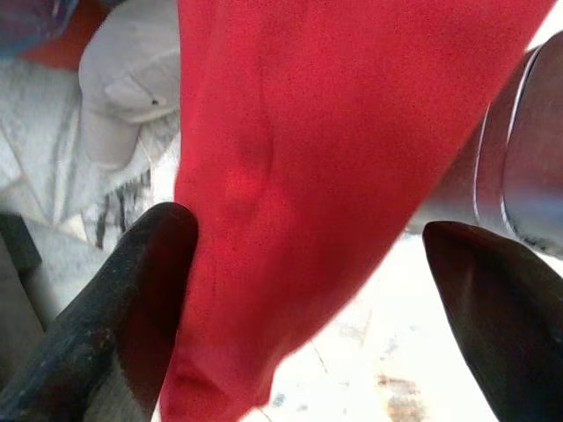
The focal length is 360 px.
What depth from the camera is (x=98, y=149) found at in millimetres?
694

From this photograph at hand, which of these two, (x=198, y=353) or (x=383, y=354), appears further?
(x=383, y=354)

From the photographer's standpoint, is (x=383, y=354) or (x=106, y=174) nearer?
(x=383, y=354)

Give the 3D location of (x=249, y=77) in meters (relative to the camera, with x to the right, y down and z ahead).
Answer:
(-0.008, -0.030, 0.080)

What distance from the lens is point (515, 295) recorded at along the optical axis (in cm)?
6.4

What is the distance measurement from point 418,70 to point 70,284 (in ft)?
2.884

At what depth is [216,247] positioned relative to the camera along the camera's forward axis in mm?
82

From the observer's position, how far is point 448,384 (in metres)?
0.650

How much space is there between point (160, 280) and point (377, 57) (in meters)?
0.062

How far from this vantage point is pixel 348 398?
2.237 ft

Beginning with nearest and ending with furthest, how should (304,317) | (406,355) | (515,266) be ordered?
(515,266) < (304,317) < (406,355)

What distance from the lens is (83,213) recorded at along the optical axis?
761mm

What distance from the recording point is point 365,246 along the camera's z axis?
3.43 inches

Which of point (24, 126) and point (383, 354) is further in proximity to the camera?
point (24, 126)

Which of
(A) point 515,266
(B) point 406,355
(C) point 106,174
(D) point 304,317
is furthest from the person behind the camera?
(C) point 106,174

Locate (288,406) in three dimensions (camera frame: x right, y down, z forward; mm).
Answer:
(11, 387, 703)

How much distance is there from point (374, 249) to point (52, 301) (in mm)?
899

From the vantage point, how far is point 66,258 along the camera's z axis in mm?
774

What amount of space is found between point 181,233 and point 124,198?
2.391 ft

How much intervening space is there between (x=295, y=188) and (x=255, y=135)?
0.050ft

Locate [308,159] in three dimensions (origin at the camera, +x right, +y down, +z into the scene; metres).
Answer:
(0.005, -0.011, 0.078)

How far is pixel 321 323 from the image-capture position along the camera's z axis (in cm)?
9.4
